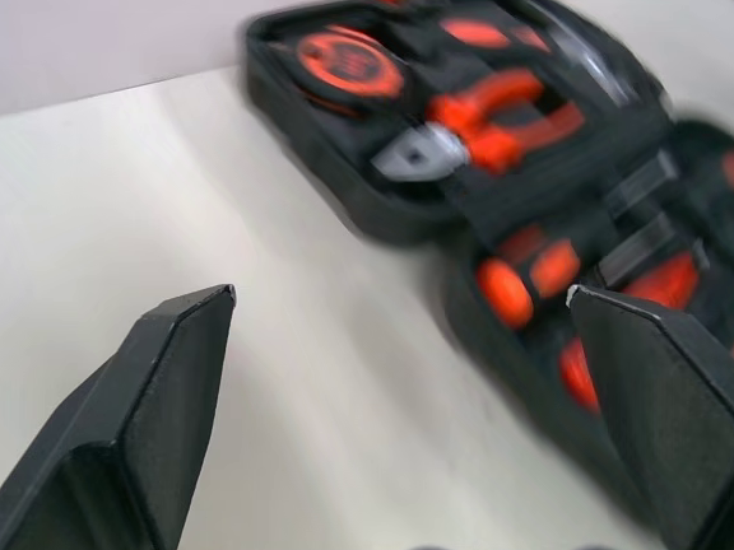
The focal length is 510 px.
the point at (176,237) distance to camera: 20 centimeters
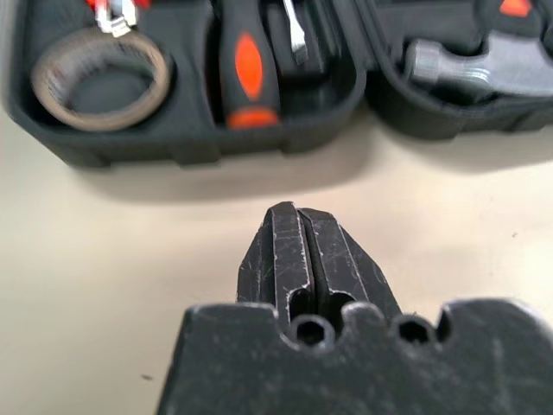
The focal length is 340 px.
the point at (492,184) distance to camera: 15 centimeters
